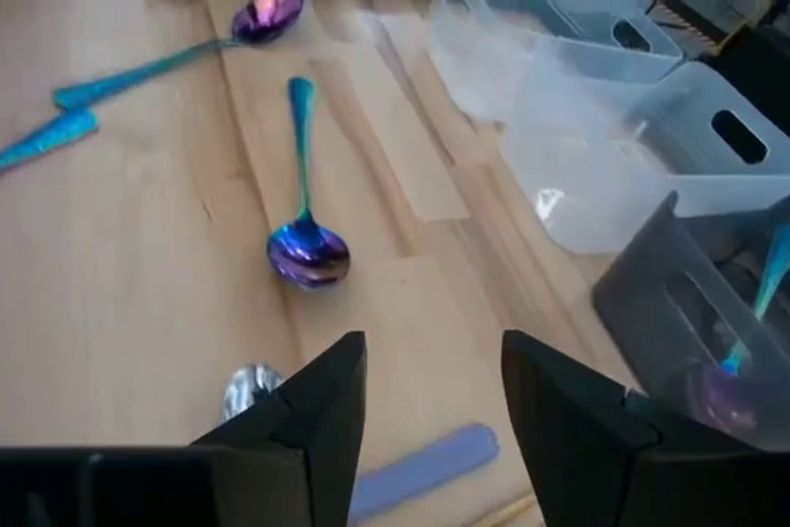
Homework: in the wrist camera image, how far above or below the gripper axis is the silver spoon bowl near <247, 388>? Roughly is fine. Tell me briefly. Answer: Should be 2 in down.
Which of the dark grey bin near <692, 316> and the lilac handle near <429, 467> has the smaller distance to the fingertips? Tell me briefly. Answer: It's the lilac handle.
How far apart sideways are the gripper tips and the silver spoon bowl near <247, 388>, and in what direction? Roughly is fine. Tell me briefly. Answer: Estimate: 3 in left.
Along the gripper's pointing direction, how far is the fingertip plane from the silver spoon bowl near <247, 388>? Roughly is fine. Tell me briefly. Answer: Close to 3 in.
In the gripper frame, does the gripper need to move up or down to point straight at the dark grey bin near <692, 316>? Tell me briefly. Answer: The gripper should go down.
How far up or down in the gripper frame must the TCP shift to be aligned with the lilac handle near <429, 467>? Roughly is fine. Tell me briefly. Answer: Move 4 in down.
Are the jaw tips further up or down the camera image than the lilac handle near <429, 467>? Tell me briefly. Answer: The jaw tips are further up in the camera image.
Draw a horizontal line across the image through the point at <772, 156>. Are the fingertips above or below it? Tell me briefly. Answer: In the image, the fingertips are below the point at <772, 156>.
